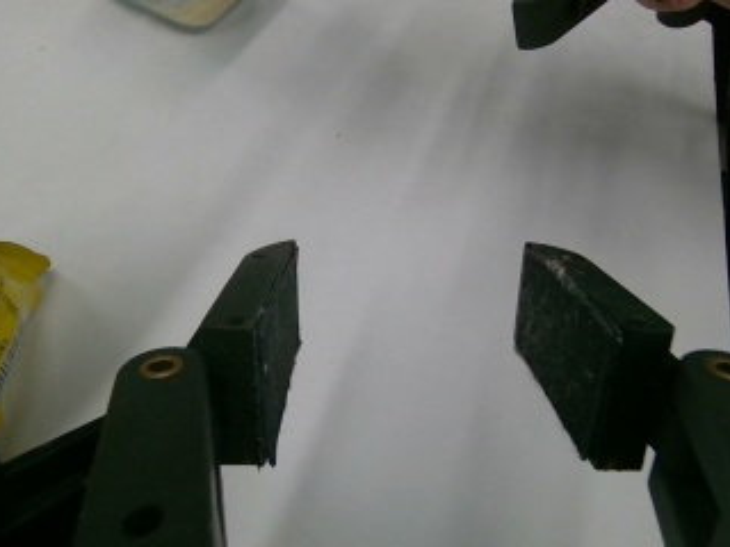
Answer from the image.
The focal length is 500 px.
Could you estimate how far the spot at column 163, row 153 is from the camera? ~0.226 metres
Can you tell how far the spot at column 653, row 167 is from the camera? ~0.298 metres
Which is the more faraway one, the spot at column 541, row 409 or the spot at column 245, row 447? The spot at column 541, row 409
